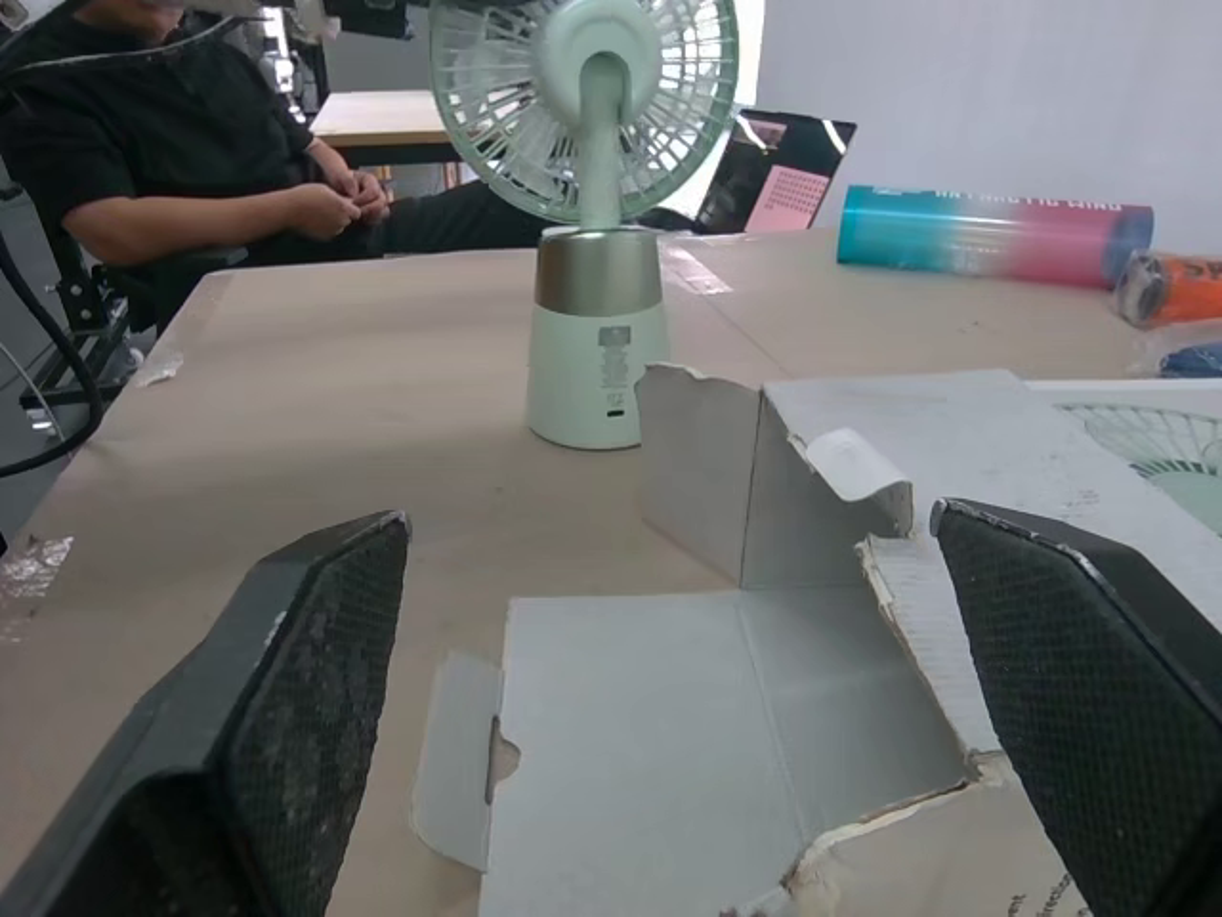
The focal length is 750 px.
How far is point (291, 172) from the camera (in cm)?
122.4
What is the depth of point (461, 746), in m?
0.21
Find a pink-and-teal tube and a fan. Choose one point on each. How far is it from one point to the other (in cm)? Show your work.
Pink-and-teal tube: pixel (1075, 243), depth ≈ 56.5 cm
Fan: pixel (583, 106), depth ≈ 29.9 cm
Offset across the image ≈ 36.9 cm
Depth offset = 56.5 - 29.9 = 26.6 cm
Distance = √(offset across the image² + depth offset²) = √(36.9² + 26.6²) = 45.5 cm
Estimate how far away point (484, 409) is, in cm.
39.7
